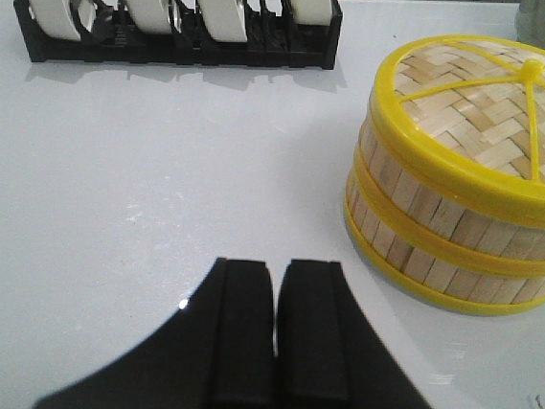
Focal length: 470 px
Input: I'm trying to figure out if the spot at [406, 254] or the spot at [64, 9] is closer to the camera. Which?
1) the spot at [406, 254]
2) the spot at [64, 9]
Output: 1
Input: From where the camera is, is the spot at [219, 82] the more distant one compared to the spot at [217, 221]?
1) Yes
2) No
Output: 1
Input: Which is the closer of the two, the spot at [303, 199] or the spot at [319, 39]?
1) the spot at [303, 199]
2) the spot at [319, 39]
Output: 1
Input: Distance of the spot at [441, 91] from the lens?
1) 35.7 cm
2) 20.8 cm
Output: 1
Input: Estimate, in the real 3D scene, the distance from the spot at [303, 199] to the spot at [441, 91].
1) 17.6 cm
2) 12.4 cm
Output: 1
